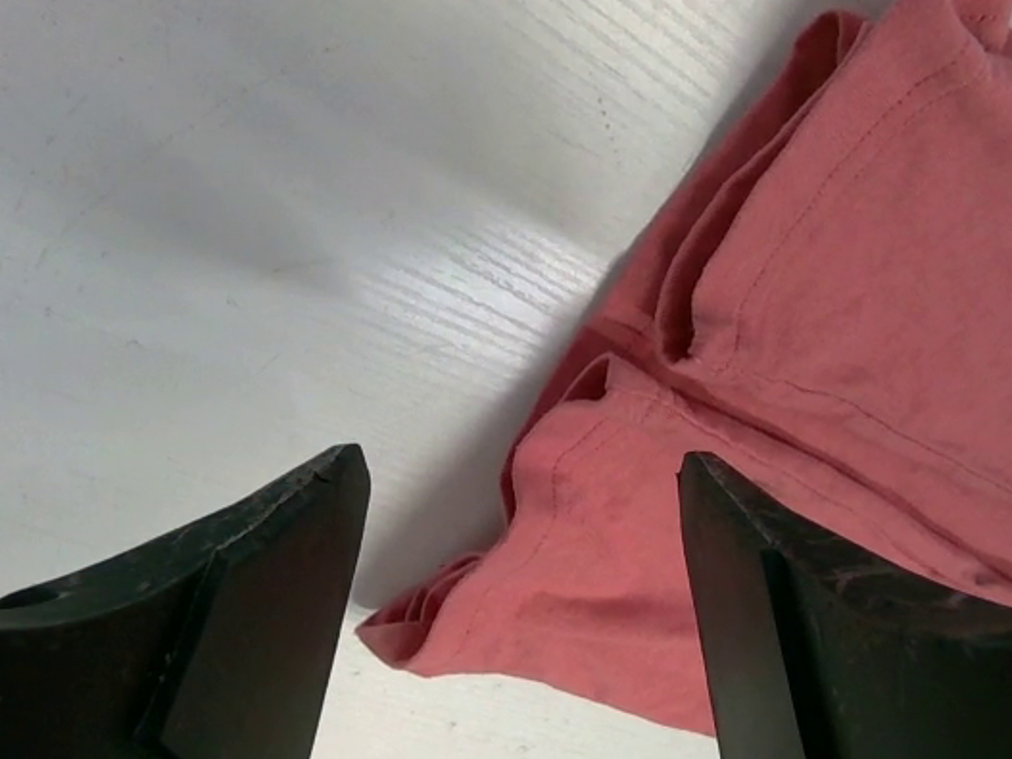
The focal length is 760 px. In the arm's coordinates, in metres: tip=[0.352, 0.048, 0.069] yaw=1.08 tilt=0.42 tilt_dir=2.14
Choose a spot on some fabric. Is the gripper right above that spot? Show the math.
Fabric: at (899, 306)
Going straight down, the gripper lands at: (483, 345)
Error right in the image: about 0.113 m
Error up in the image: about 0.004 m
Image right, in the arm's axes = (cos(yaw), sin(yaw)) = (cos(1.08), sin(1.08)) = (0.471, 0.882)
Image up, in the arm's axes = (-sin(yaw), cos(yaw)) = (-0.882, 0.471)
Move = error right * image right + error up * image up = 0.113 * (0.471, 0.882) + 0.004 * (-0.882, 0.471) = (0.050, 0.102) m
Goal = tip + move = (0.352, 0.048) + (0.050, 0.102) = (0.402, 0.150) m
Length of the move = sqrt(0.050^2 + 0.102^2) = 0.114 m
Lined up (within 0.02 m)? 0.114 >= 0.02, so no
